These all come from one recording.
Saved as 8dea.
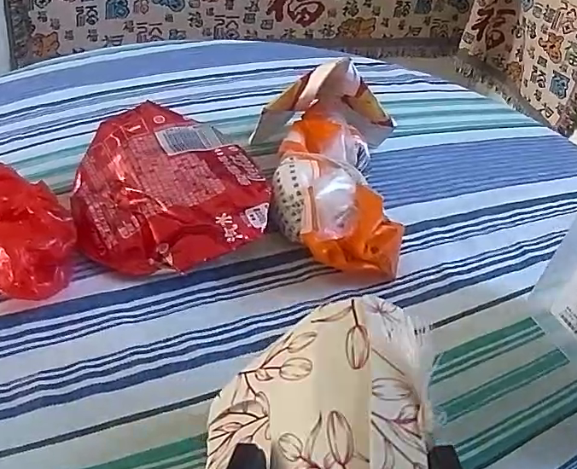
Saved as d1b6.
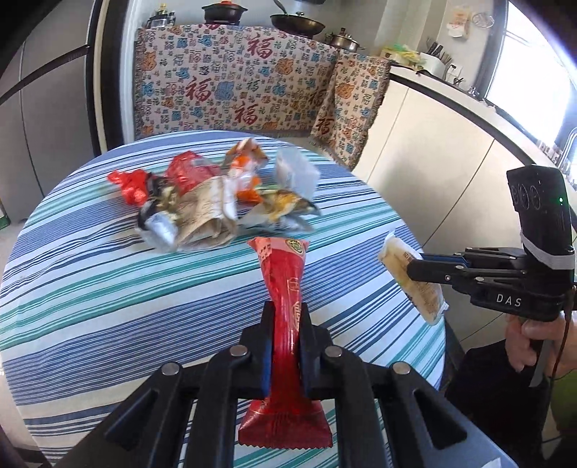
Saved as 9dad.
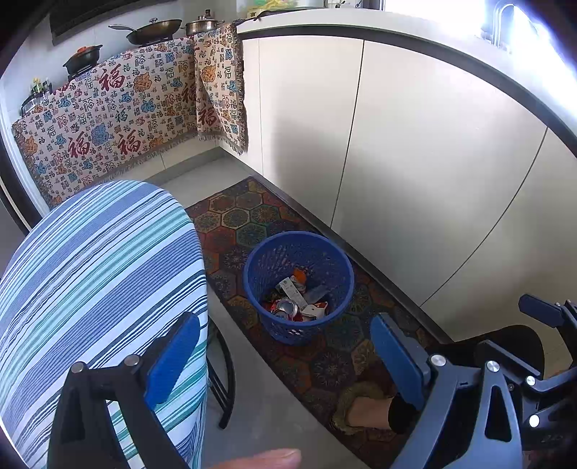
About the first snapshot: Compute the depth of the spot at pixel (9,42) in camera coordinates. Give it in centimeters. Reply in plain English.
Close to 77.3 centimetres.
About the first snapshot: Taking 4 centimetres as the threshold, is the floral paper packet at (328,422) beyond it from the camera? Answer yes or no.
yes
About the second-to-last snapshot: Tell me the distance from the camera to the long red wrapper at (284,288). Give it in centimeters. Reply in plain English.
11.2 centimetres from the camera.
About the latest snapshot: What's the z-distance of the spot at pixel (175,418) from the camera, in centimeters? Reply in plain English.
The camera is 14.5 centimetres from the spot at pixel (175,418).
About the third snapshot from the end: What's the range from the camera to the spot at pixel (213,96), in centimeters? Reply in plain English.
It's 33.0 centimetres away.
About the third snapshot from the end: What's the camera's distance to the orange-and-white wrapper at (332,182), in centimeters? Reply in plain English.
That's 21.5 centimetres.
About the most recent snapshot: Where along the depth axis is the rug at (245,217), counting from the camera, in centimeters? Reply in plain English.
Its depth is about 91.0 centimetres.
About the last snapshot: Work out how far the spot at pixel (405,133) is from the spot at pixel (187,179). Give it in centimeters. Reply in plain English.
The distance is about 105.6 centimetres.
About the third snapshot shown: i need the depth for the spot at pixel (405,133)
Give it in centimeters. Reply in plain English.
It's 36.2 centimetres away.
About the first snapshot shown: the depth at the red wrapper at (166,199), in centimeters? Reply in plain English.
The depth is 21.2 centimetres.
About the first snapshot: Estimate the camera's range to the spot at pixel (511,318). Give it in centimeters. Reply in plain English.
Approximately 20.1 centimetres.
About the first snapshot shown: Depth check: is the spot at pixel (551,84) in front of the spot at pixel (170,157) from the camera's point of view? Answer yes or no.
no
